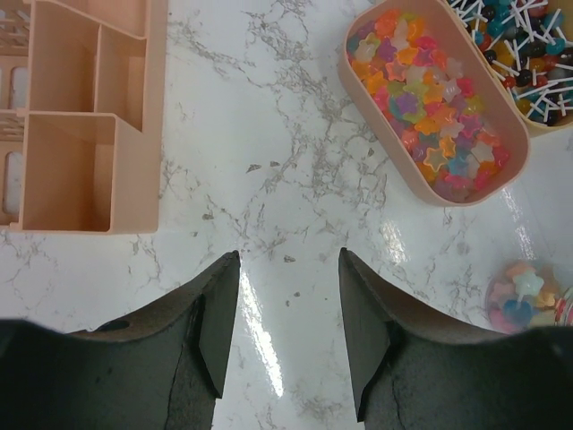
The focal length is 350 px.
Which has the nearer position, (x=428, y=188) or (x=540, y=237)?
(x=428, y=188)

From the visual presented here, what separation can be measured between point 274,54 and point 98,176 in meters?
0.20

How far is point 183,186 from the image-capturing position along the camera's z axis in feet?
1.08

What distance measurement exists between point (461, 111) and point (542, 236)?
145mm

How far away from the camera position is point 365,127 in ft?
1.10

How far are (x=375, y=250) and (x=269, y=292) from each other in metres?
0.11

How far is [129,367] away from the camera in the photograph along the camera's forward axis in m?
0.05

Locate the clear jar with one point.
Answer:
(524, 296)

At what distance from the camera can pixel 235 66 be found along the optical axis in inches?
13.15

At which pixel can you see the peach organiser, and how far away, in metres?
(81, 116), 0.240 metres

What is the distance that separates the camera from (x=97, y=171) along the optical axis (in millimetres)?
324

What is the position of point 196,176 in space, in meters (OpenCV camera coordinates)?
(-0.089, -0.038, 0.329)

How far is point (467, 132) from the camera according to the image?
31.7 cm

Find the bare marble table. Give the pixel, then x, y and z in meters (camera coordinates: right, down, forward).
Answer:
(295, 162), at (0.003, -0.051, 0.332)

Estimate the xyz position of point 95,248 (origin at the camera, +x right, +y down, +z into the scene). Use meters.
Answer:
(-0.183, 0.030, 0.325)

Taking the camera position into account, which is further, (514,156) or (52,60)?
(514,156)

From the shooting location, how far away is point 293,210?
331mm

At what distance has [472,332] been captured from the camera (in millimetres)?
67

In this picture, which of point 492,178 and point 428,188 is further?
point 492,178

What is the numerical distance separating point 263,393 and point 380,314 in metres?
0.28

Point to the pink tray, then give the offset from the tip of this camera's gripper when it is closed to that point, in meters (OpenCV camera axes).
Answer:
(453, 200), offset (0.147, -0.033, 0.165)
